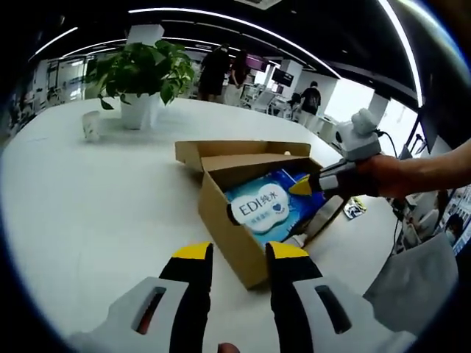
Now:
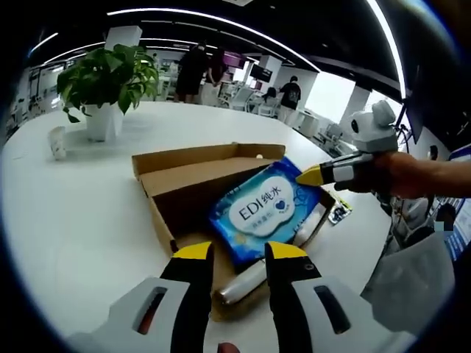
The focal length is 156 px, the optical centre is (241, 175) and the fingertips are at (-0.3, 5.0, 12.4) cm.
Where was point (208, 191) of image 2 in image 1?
[246, 174]
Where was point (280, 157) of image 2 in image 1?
[306, 154]
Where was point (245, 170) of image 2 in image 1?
[278, 160]
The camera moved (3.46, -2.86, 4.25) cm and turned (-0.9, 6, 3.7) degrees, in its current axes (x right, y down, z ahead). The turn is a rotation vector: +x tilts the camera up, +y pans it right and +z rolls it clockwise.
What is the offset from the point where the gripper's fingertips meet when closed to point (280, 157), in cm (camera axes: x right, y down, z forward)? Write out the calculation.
Match in image 1: (306, 154)
Lens distortion: small
Corrected for the turn = (306, 154) rotated by (0.9, -6, -3.7) degrees = (286, 149)
Disparity in y = 149 - 157 = -8 px, too small to triangulate
Estimated depth ~ 35.8 cm
Right of the camera ~ 9.3 cm
Down from the camera ~ -4.4 cm
From the fingertips = (right, down, depth) - fingertips = (9.3, -4.4, 35.8) - (-0.3, 5.0, 12.4) = (9.6, -9.4, 23.4) cm
Between the fingers? no
